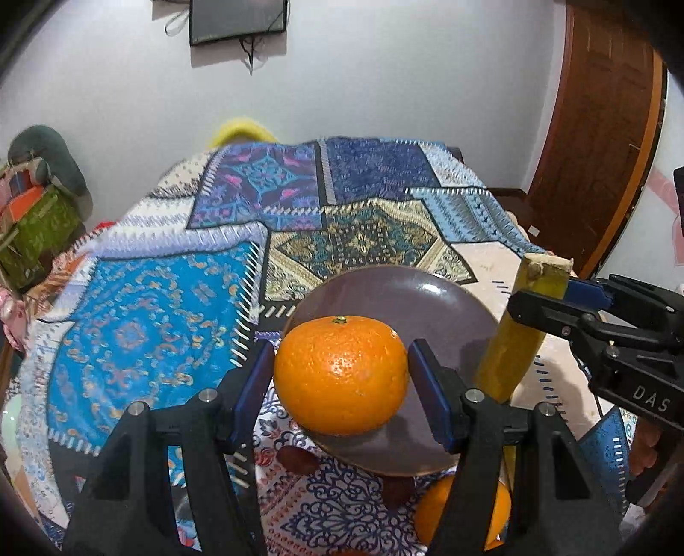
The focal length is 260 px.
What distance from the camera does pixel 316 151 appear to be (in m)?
0.478

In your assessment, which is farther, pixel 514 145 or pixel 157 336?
pixel 514 145

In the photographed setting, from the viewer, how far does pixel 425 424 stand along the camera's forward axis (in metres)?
0.164

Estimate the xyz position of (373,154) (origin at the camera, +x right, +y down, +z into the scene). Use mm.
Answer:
(59, -234, 467)

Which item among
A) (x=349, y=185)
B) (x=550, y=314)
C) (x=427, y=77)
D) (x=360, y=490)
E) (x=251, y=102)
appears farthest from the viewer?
(x=427, y=77)

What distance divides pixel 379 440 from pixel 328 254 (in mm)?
221

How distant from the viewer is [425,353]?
0.098 m

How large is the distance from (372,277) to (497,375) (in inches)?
5.87

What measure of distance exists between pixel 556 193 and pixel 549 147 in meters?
0.361

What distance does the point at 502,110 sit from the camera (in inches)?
48.07

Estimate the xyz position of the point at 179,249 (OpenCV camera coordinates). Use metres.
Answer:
(-0.206, -0.034, 0.285)

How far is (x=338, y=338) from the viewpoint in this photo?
0.344ft

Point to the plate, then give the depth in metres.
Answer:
[428, 295], 0.249 metres

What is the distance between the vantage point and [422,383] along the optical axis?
9.1 cm

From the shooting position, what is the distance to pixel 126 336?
0.178 meters

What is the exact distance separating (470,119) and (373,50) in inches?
28.62

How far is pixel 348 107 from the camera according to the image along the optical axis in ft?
3.484

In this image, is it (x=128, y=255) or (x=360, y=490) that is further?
(x=128, y=255)
